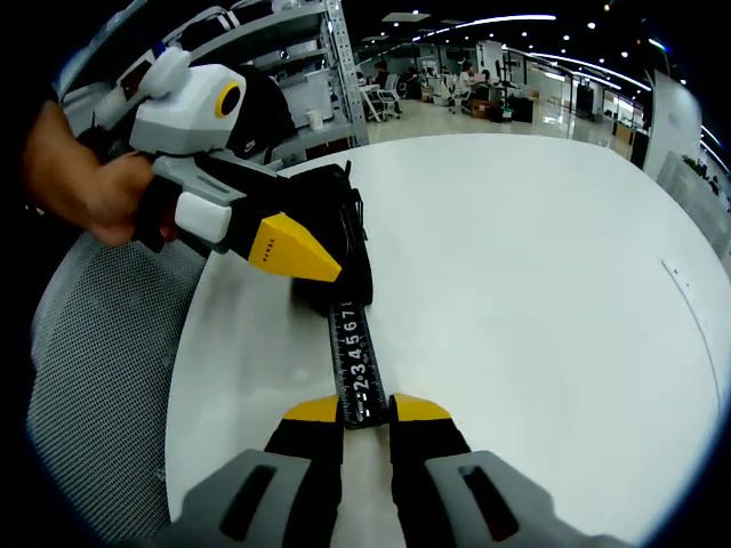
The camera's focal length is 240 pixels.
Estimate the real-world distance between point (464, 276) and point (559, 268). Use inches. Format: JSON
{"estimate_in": 3.7}

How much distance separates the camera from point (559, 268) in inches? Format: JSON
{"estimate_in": 6.4}

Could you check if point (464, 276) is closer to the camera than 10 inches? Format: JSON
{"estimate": true}

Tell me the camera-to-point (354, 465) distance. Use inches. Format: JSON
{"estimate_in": 4.1}

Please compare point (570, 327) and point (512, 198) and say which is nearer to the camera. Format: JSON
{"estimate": "point (570, 327)"}

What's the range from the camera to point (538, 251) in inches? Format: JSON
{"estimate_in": 7.1}

